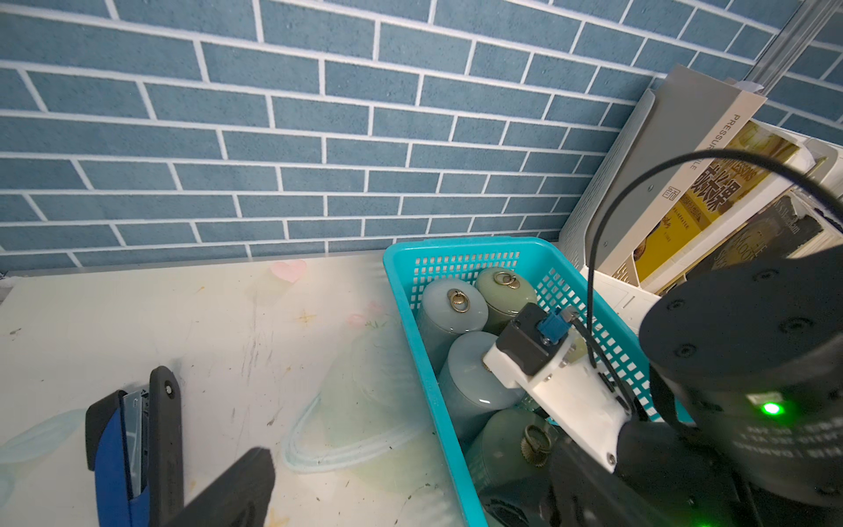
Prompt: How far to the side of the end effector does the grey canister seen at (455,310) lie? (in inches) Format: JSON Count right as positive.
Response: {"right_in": 1.9}

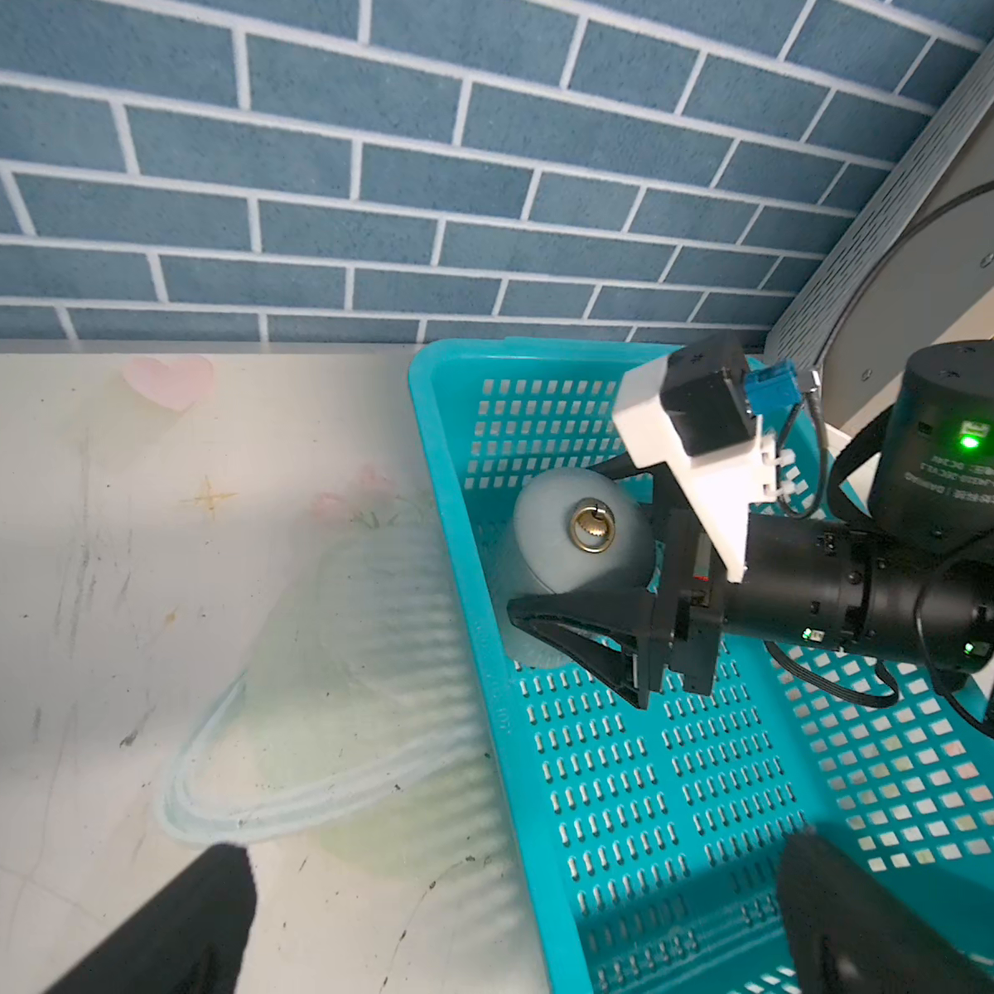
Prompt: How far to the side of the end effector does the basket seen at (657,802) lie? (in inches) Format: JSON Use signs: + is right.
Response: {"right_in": 3.2}

